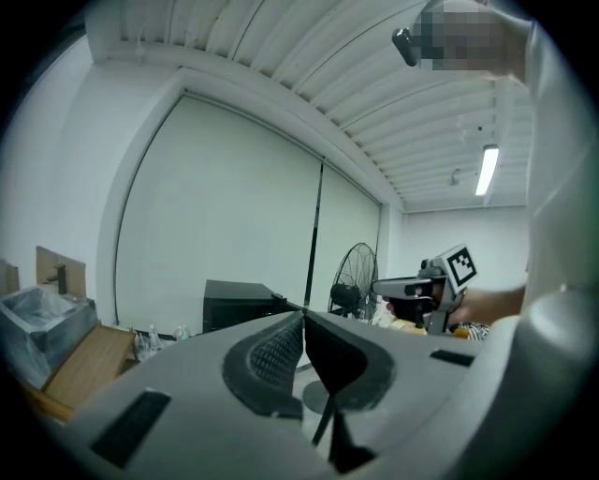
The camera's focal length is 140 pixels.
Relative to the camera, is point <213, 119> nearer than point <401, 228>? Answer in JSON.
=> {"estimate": true}
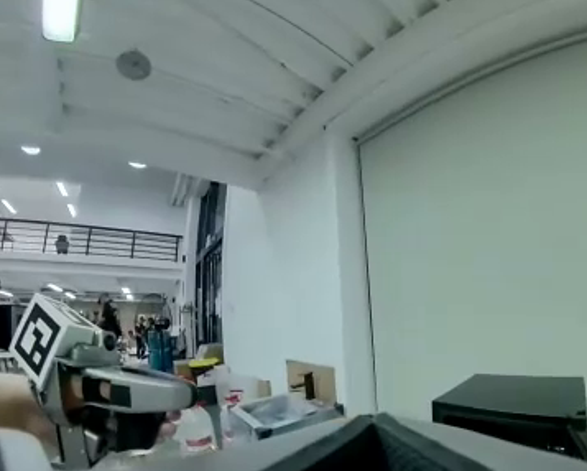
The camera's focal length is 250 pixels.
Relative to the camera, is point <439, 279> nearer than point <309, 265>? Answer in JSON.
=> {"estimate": true}
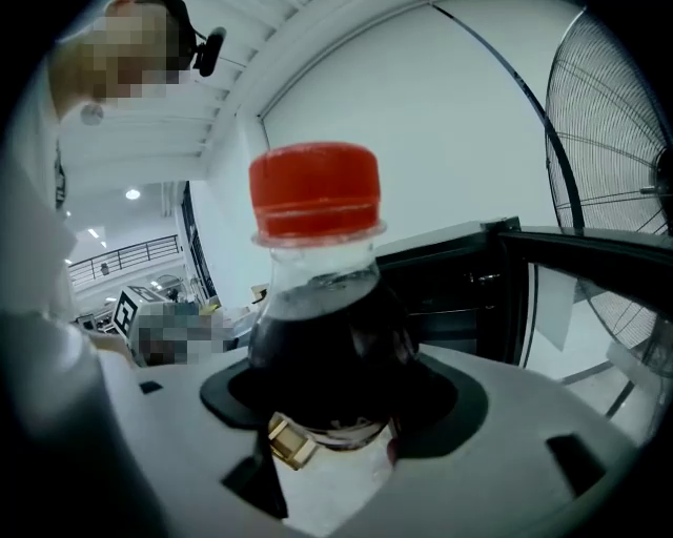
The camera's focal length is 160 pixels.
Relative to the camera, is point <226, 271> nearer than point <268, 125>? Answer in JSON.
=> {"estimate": false}
